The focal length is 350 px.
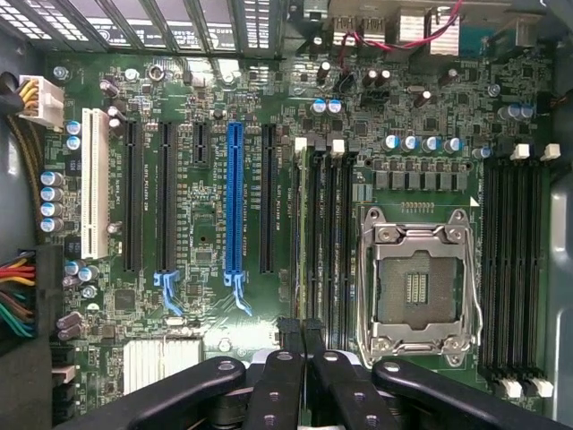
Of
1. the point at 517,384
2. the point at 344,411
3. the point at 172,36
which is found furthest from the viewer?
the point at 517,384

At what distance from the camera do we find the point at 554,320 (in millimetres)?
230

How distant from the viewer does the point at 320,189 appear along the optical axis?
0.221 metres

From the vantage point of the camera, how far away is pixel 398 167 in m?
0.226

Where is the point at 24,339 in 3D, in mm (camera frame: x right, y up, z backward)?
(-138, -64, -185)

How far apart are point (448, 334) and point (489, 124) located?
14.0 cm

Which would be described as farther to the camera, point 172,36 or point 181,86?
point 181,86

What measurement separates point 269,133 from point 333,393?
15.9 cm

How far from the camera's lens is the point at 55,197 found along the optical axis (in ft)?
0.680

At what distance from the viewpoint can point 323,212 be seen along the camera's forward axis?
22.2 centimetres

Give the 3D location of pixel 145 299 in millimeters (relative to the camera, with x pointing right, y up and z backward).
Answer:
(-87, -50, -218)

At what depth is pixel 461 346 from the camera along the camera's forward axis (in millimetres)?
226

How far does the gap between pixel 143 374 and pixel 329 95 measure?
0.675 ft

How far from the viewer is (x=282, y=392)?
0.086 meters

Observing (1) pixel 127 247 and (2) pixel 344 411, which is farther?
(1) pixel 127 247

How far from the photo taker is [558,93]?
0.756 ft

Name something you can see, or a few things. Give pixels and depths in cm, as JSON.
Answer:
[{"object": "ram", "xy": [303, 232], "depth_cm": 21.6}, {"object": "motherboard", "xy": [421, 125], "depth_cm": 22.7}]

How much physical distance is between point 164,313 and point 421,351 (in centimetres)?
16.4
